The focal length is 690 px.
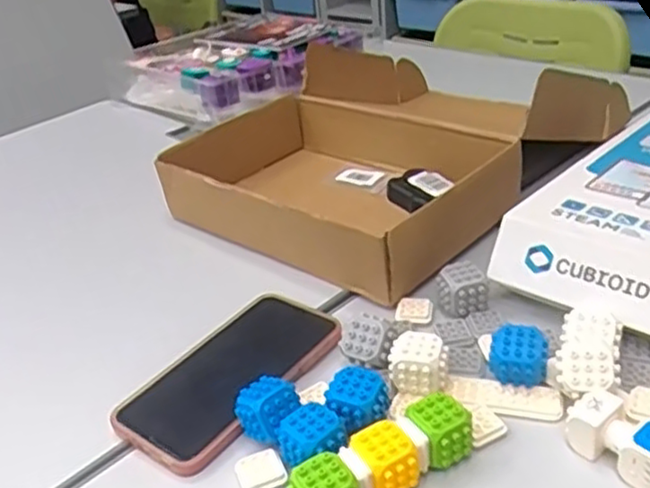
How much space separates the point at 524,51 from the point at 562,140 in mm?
615

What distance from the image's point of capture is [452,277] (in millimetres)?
528

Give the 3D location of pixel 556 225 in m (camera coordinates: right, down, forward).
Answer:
(0.174, -0.014, 0.519)

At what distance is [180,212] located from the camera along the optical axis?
0.717 meters

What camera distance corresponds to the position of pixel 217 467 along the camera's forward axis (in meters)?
0.435

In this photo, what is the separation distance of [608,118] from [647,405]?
419 millimetres

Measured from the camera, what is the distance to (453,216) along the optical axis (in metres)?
0.570

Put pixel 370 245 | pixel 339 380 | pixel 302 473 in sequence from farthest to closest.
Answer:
pixel 370 245 → pixel 339 380 → pixel 302 473

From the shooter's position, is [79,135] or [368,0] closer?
[79,135]

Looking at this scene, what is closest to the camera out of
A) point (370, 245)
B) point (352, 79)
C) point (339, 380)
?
point (339, 380)

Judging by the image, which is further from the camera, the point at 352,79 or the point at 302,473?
the point at 352,79

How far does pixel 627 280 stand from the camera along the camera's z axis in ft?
1.560

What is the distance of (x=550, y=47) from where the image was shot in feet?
3.992

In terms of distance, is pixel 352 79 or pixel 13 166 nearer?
pixel 352 79

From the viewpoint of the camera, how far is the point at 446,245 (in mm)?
578

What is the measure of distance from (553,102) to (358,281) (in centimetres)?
27.1

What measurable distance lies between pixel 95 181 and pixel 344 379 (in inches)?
31.54

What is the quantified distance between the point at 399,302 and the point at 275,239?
0.143 m

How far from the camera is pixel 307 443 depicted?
0.405m

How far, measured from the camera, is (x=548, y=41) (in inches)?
48.00

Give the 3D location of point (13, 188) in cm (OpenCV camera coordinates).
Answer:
(-48.4, -8.6, 107.6)

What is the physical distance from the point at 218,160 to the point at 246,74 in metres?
0.220

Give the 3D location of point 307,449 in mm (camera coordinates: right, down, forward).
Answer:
(-10, 121, 405)
